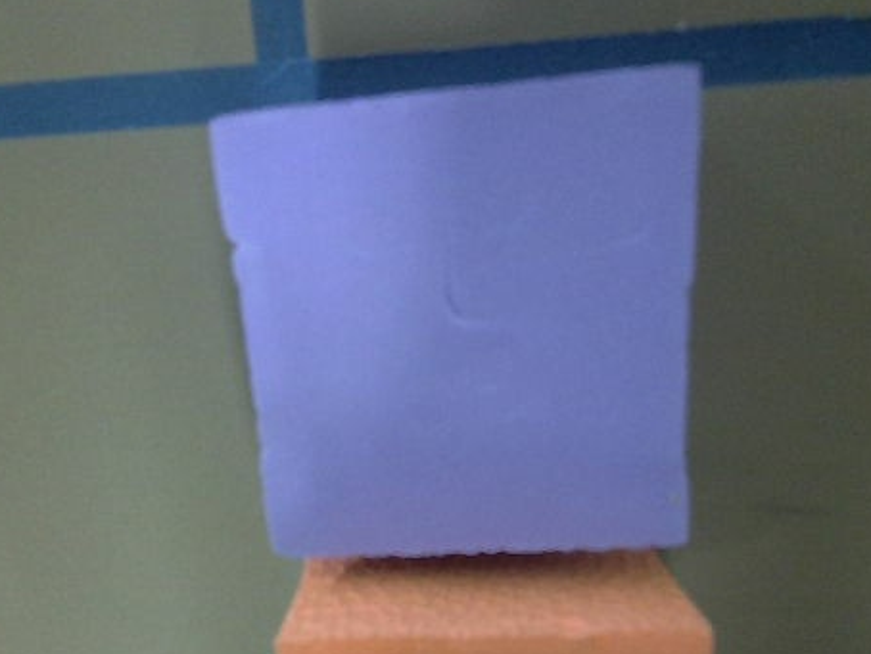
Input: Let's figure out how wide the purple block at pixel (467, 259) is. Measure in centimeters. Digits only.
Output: 5.6
